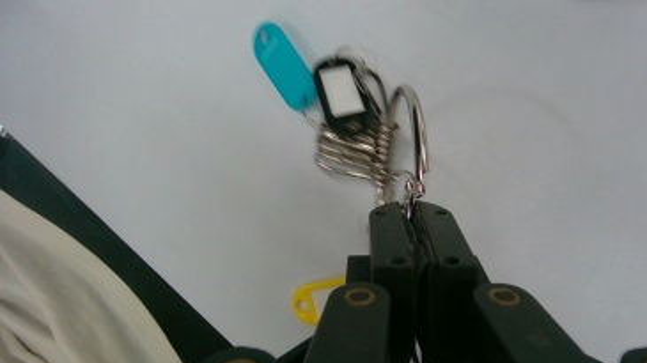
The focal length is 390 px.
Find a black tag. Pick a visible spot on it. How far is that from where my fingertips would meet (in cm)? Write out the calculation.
Where the fingertips would meet: pixel (405, 234), depth: about 11.2 cm
Black tag: pixel (339, 87), depth: about 17.8 cm
Ahead = object depth - fingertip depth = 17.8 - 11.2 = 6.6 cm
Right of the fingertips: about -2.5 cm
Down from the fingertips: about -6.4 cm
Straight-line distance = sqrt(ahead^2 + right^2 + down^2) = sqrt(6.6^2 + (-2.5)^2 + (-6.4)^2) = 9.5 cm
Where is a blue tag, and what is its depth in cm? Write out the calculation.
Location: (282, 54)
Edges: (259, 27), (311, 105)
Span in the image = sqrt((311 - 259)^2 + (105 - 27)^2) = 94 px
Physical span: about 4.8 cm
Distance from the camera = focal length * physical span / span in the image = 390 * 4.8 / 94 = 19.9 cm
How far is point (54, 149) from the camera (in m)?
0.241
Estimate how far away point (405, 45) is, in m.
0.182
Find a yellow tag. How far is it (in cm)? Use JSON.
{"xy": [311, 300], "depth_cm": 20.4}
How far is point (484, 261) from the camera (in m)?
0.181
